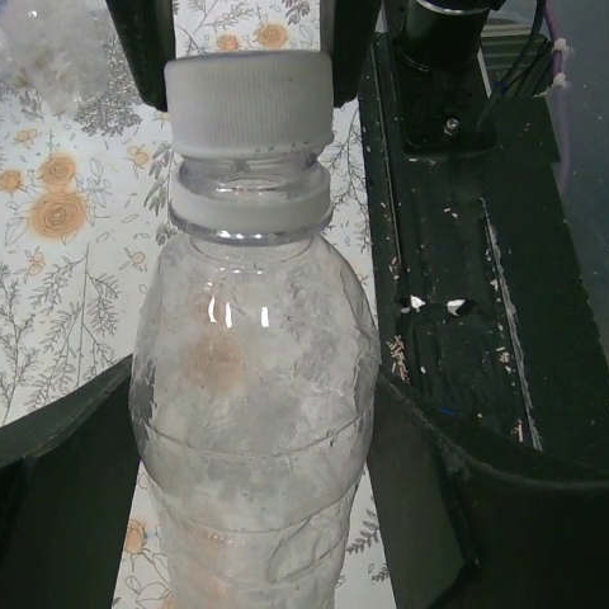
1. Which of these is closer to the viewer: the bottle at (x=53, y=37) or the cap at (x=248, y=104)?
The cap.
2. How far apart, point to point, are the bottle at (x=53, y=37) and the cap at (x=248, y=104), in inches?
About 17.8 inches.
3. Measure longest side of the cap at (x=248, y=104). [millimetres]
About 28 millimetres.
